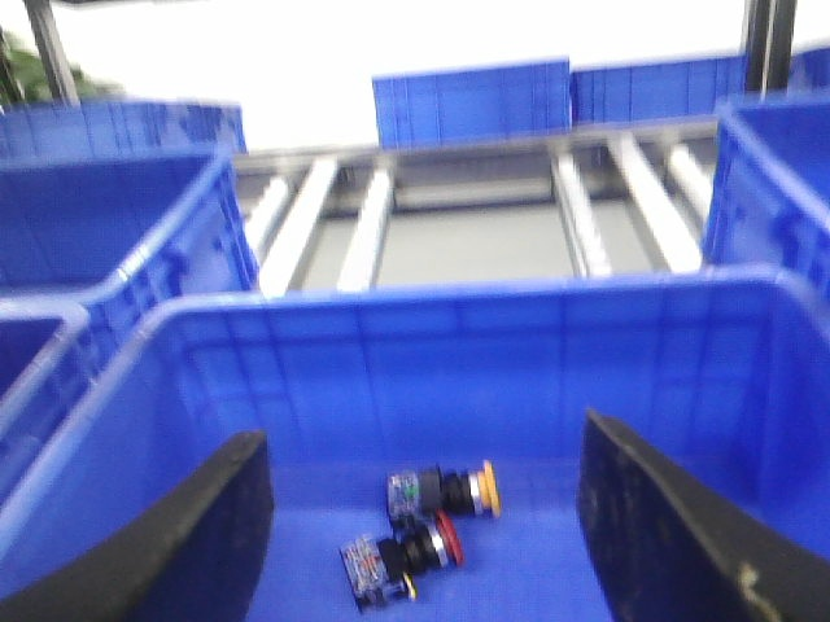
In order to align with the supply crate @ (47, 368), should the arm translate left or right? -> Left
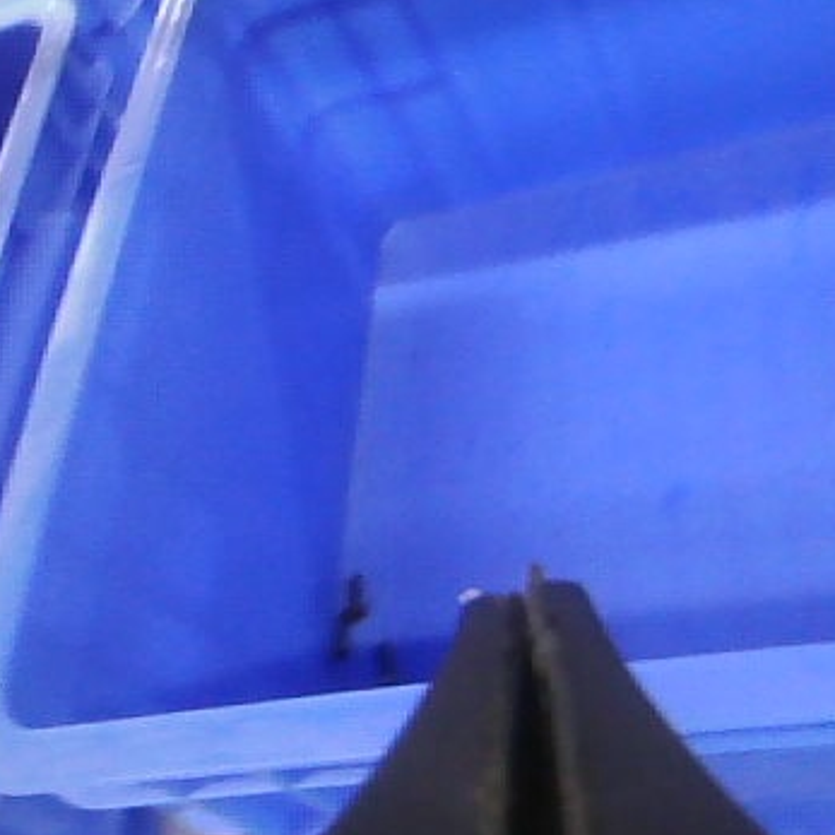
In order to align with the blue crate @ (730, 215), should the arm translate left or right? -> Right
